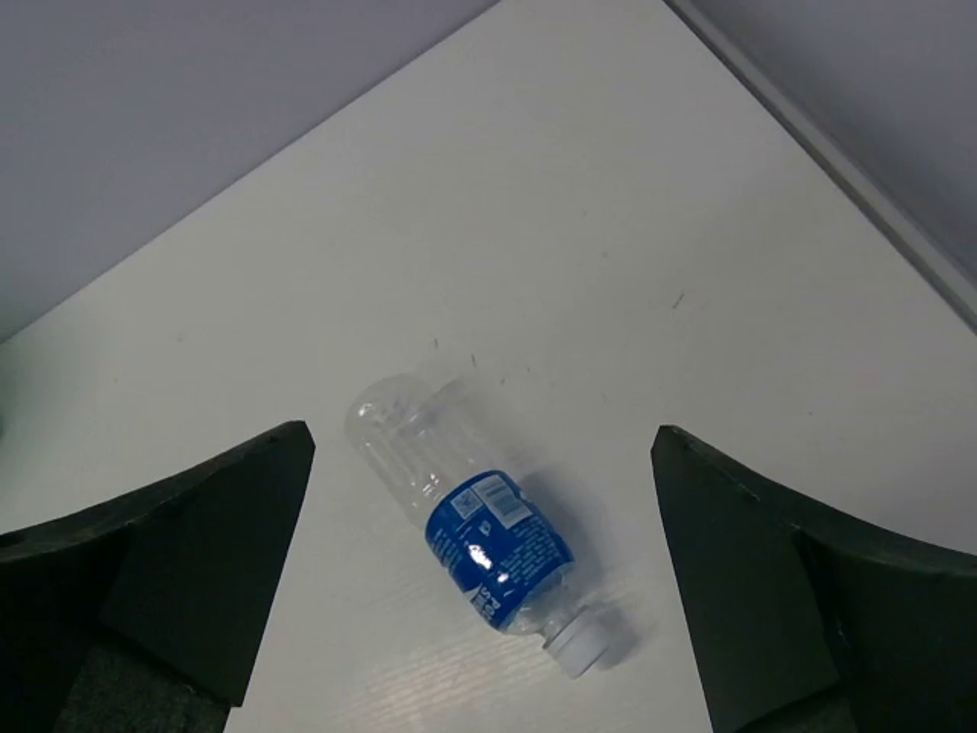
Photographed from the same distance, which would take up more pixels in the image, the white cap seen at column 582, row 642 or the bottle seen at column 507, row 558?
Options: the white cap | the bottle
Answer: the bottle
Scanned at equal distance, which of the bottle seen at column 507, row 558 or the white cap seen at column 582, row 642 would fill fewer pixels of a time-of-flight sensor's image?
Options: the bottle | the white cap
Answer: the white cap
